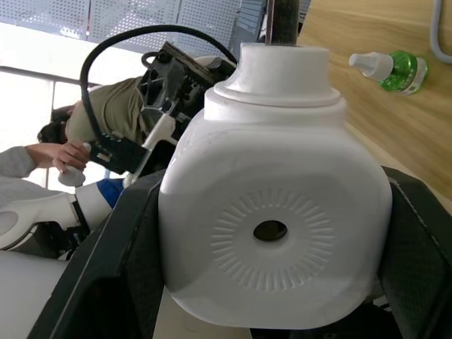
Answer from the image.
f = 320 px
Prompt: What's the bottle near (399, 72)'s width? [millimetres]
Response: 39

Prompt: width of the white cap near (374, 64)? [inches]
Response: 1.0

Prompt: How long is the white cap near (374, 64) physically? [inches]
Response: 1.8

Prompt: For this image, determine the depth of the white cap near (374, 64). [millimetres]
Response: 336

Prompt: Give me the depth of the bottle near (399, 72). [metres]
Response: 0.339

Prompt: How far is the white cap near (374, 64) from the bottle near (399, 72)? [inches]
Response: 1.2

